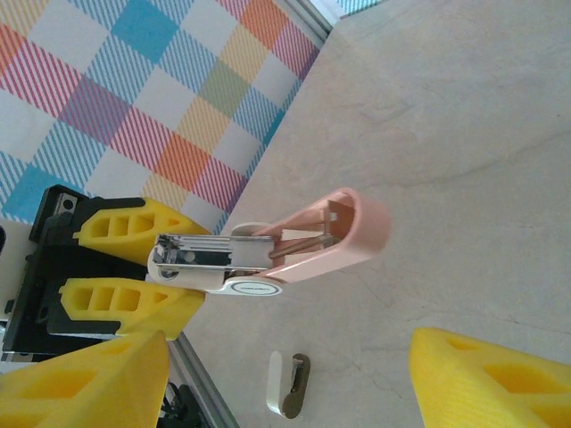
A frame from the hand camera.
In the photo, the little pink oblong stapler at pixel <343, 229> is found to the right of the gripper.
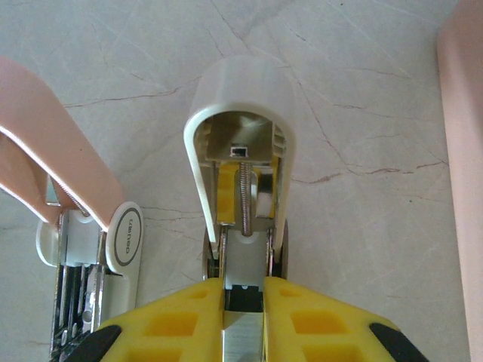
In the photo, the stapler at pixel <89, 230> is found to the left of the gripper.
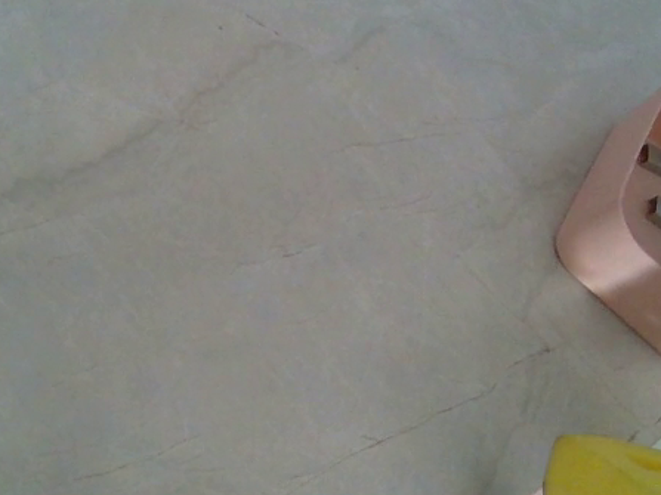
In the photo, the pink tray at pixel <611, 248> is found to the right of the gripper.
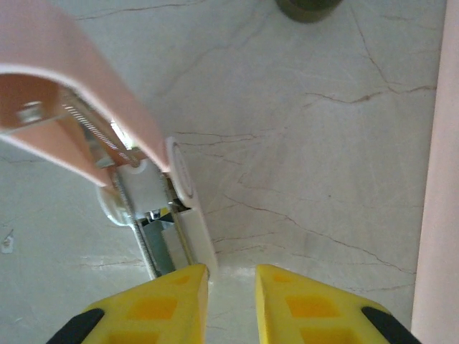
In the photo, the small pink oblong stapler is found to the left of the gripper.
